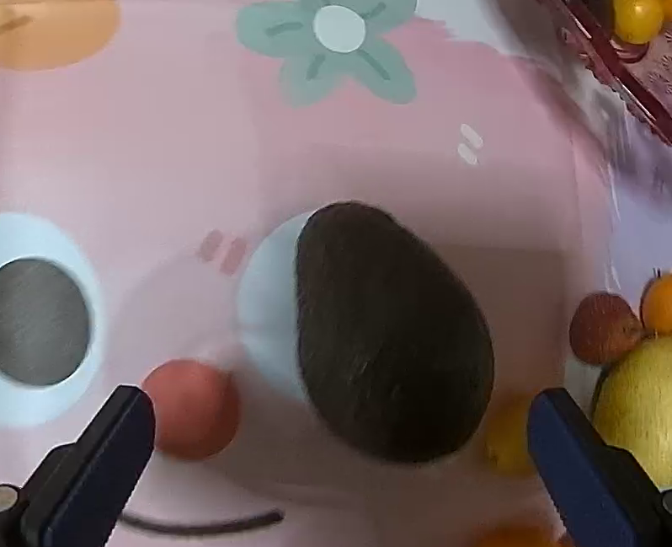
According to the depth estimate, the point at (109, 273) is 15 centimeters from the camera.
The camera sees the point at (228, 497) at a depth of 16 centimeters.
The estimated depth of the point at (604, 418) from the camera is 19 centimeters.
